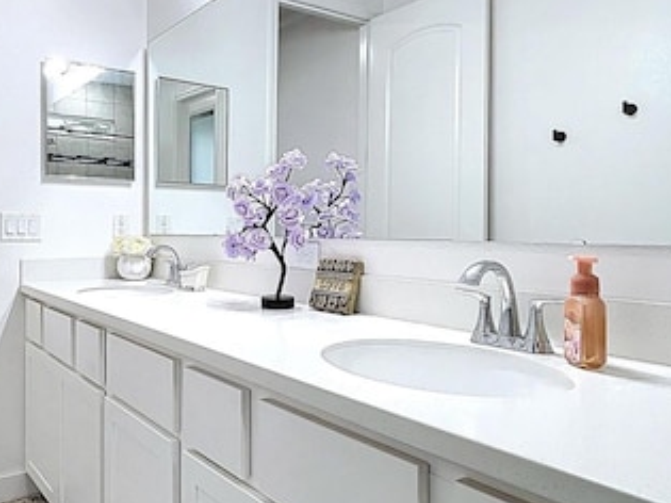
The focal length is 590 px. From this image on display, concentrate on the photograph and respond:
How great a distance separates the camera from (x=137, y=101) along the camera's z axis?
7.99 ft

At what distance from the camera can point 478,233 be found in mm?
1301

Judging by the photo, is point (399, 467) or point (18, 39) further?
point (18, 39)

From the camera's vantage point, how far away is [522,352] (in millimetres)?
1099

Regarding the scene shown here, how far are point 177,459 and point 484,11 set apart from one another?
1112mm

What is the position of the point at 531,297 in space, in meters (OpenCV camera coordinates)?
(0.36, 0.08, 1.20)

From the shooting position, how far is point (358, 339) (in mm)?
1157

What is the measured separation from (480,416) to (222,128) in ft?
5.12

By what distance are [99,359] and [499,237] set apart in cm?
102

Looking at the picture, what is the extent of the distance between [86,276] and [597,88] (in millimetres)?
1900

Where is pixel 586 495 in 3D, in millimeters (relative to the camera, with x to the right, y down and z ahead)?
(209, 208, 566)

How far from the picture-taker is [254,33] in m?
1.87

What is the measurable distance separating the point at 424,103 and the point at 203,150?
1008mm

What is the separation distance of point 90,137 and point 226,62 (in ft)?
2.30

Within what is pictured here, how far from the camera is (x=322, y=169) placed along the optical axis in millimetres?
1633

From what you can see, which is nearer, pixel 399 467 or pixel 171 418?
pixel 399 467

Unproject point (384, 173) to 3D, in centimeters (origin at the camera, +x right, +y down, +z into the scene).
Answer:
(11, -20, 150)

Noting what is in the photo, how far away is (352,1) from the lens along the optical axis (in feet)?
5.11

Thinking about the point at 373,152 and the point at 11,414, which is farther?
the point at 11,414

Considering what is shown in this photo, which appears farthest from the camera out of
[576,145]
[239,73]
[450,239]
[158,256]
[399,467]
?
[158,256]

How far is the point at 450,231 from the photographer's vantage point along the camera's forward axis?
4.46ft

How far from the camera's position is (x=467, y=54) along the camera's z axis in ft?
4.32

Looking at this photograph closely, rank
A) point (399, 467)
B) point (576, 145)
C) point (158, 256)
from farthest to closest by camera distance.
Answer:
point (158, 256)
point (576, 145)
point (399, 467)
